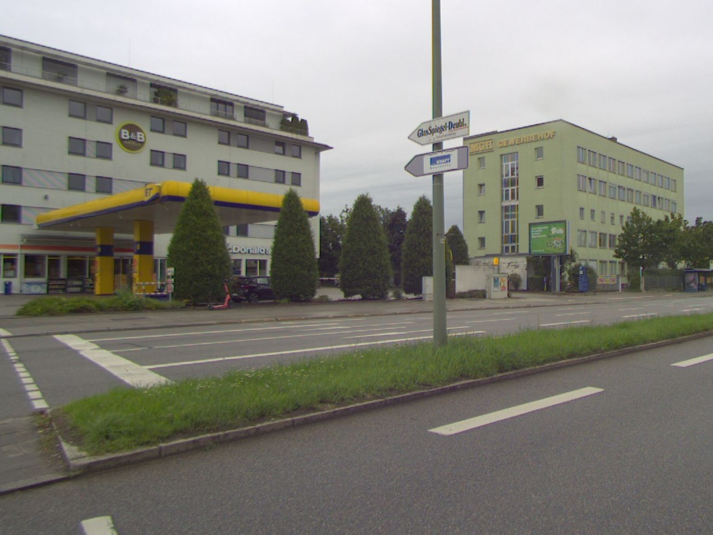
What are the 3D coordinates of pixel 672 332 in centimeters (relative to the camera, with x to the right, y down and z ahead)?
(705, 140, 1215)

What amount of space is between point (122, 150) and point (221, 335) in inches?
1607

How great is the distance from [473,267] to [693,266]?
96.3 ft

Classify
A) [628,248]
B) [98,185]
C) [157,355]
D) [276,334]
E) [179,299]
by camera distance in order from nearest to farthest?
[157,355] < [276,334] < [179,299] < [98,185] < [628,248]

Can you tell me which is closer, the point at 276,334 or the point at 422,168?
the point at 422,168

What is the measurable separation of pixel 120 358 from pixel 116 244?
42423 mm

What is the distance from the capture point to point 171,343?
41.6 feet

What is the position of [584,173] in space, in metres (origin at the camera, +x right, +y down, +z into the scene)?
(28.17, -11.13, 68.04)

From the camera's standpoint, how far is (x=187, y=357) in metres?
10.2

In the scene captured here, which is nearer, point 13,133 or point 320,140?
point 13,133

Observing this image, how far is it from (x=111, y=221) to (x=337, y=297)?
2150cm

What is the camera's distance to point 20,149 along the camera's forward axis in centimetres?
4557

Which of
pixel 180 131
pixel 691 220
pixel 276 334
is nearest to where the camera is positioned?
pixel 276 334

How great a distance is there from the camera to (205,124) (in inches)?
2155

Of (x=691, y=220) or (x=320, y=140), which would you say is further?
(x=691, y=220)

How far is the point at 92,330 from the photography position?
16304 millimetres

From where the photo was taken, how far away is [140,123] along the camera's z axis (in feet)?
168

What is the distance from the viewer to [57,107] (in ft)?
155

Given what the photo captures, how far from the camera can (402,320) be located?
1836 cm

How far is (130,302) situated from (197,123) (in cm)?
3383

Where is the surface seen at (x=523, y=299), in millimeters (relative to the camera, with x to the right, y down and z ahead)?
(9941, 1826, 33427)

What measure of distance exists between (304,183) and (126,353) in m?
52.0

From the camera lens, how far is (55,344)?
12.9 metres
